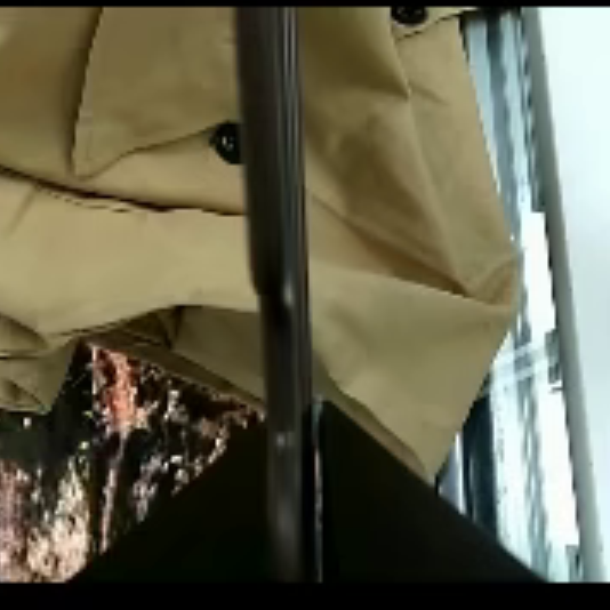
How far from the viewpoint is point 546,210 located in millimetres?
415

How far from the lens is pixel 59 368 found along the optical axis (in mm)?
310

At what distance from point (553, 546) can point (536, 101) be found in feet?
0.74

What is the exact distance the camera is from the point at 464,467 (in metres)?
0.36

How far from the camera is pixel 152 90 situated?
308mm

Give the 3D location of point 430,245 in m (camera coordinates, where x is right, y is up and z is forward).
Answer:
(0.051, 0.025, 0.338)

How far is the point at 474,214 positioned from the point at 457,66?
8.0cm

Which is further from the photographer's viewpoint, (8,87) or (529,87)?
(529,87)

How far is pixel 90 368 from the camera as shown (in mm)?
330

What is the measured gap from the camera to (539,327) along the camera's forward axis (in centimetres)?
39.3

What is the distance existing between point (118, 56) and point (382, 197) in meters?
0.12

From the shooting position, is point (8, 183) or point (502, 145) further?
point (502, 145)

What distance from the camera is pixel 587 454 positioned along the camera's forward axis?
377 millimetres

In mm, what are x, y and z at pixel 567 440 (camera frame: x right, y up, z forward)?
(119, -62, 377)

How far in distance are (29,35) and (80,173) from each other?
50mm

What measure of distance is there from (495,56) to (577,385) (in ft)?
0.59

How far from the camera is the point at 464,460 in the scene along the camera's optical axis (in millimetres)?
363

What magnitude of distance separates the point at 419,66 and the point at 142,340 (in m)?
0.18

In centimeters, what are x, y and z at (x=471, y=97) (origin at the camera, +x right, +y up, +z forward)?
(7.7, 9.6, 38.3)

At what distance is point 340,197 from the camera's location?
0.35 meters
